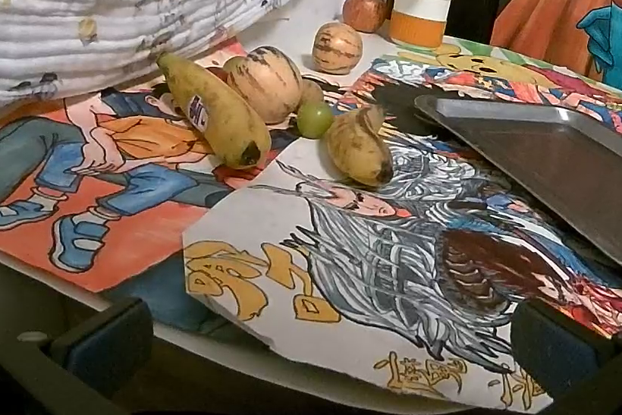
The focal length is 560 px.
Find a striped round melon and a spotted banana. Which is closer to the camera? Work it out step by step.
Striped round melon: pixel (266, 91), depth ≈ 36.5 cm
Spotted banana: pixel (356, 146), depth ≈ 32.2 cm
Compare the depths: 32.2 < 36.5
Closer: spotted banana
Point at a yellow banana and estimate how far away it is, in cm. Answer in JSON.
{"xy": [217, 114], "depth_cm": 32.8}
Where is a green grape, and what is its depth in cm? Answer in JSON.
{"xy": [315, 117], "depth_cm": 37.0}
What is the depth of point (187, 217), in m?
0.250
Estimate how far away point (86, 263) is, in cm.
20.5
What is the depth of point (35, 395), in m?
0.069
